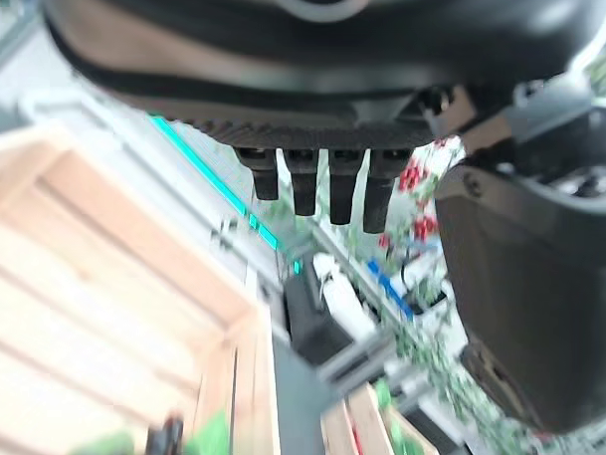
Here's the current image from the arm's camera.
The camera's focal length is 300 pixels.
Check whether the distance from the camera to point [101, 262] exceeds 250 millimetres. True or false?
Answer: true
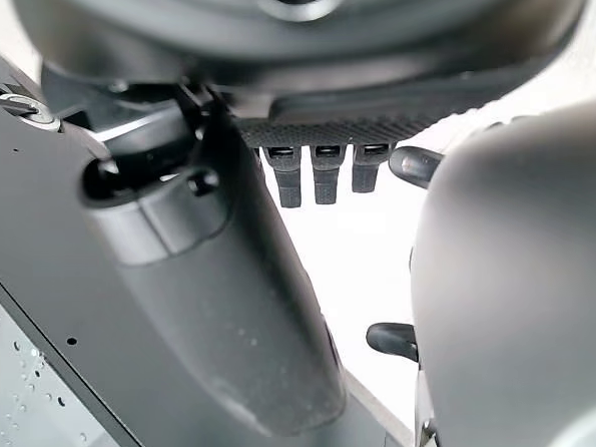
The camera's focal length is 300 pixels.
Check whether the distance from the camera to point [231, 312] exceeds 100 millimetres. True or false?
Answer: false
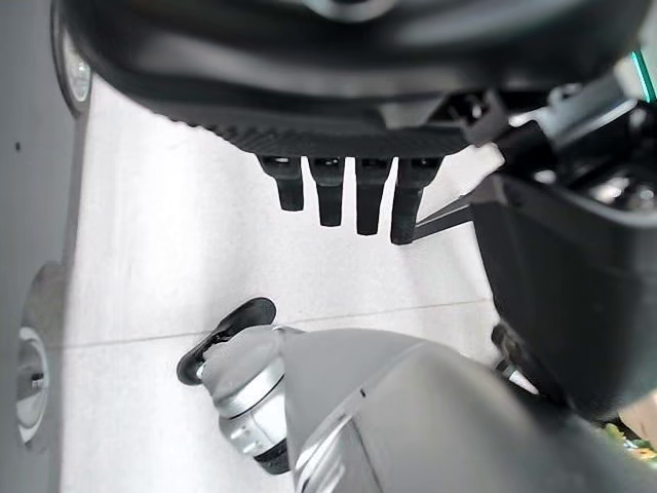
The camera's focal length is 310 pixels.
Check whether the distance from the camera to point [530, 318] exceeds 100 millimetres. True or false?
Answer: false
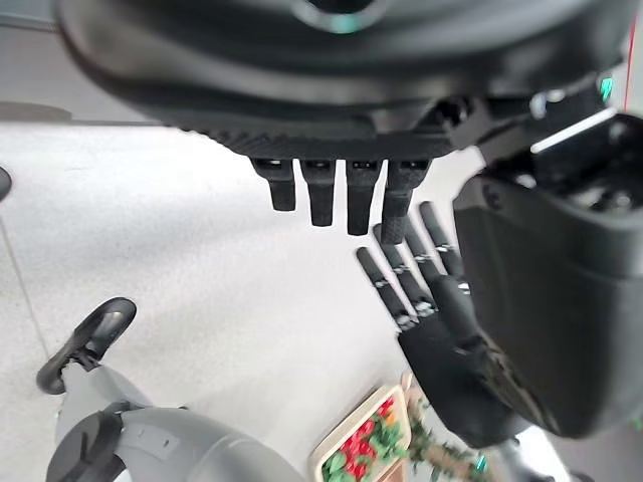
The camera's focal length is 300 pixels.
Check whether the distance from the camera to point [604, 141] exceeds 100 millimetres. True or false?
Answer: false
